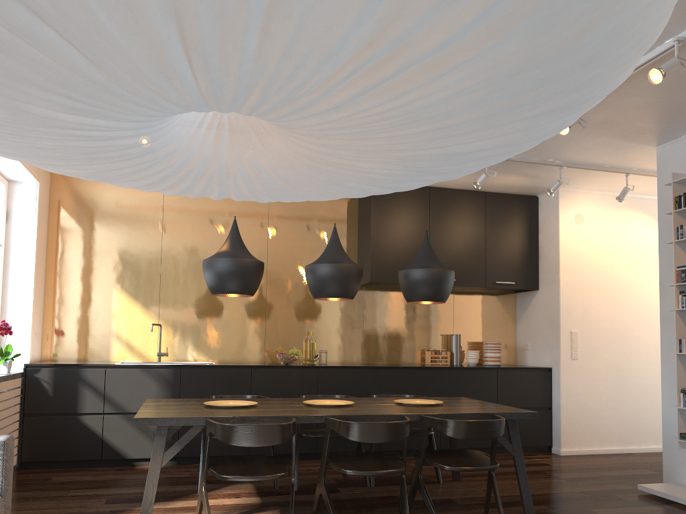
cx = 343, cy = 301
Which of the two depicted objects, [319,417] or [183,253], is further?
[183,253]

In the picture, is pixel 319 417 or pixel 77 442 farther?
pixel 77 442

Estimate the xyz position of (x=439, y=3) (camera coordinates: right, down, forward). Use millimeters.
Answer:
(107, -332, 657)

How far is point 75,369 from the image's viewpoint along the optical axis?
16.6 feet

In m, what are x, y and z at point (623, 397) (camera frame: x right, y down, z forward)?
(2.98, 1.02, 6.29)

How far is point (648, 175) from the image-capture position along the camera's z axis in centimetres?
563

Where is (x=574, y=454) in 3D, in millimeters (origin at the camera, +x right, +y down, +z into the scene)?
(2379, 1570, 6089)

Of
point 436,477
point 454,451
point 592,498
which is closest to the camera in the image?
point 454,451

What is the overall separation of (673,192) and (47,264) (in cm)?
551

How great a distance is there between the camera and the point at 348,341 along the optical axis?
6.43m

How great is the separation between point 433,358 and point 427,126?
5702mm

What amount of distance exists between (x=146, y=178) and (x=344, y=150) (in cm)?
46

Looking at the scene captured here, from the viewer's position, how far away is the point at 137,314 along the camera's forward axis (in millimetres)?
5893

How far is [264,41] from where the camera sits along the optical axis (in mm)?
701

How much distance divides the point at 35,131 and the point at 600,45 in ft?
2.90

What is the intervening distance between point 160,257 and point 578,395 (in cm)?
452

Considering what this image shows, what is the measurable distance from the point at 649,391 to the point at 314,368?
144 inches

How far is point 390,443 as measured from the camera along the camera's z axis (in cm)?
575

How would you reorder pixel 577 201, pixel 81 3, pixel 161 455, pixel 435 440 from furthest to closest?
pixel 577 201, pixel 435 440, pixel 161 455, pixel 81 3

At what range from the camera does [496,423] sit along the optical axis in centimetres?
349

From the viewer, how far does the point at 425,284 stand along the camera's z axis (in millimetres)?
4154

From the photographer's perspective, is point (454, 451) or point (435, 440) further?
point (435, 440)

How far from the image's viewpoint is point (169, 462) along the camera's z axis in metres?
5.25
